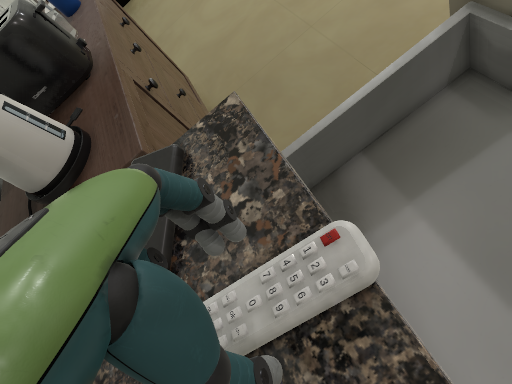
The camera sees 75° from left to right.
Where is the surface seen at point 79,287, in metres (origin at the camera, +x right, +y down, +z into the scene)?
(-0.041, 0.022, 0.079)

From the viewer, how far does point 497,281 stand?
11.59 inches

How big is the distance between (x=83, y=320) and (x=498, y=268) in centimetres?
34.0

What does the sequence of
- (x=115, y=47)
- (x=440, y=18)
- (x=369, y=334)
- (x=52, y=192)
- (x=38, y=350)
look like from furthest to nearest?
(x=440, y=18) → (x=115, y=47) → (x=52, y=192) → (x=369, y=334) → (x=38, y=350)

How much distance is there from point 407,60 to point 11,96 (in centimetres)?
89.4

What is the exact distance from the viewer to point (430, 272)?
323 millimetres

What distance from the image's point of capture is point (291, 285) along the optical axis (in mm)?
215

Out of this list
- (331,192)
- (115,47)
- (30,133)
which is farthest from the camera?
(115,47)

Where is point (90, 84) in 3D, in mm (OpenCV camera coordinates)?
(-418, -272, 849)

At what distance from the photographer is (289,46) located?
1793mm

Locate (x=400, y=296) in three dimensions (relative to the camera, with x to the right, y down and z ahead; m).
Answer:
(0.141, 0.102, 0.327)

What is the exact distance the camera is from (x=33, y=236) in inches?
3.42

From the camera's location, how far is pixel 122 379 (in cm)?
27.2

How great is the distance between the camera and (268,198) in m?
0.277

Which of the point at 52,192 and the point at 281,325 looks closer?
the point at 281,325

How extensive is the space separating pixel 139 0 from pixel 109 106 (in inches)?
120.01

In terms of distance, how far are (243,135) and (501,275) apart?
0.263 meters

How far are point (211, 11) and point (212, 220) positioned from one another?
8.439 ft

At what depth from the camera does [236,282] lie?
24.0cm

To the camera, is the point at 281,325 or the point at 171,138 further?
the point at 171,138

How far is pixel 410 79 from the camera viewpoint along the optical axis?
366 mm

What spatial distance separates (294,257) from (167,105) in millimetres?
950

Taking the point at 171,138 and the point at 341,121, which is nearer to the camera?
the point at 341,121
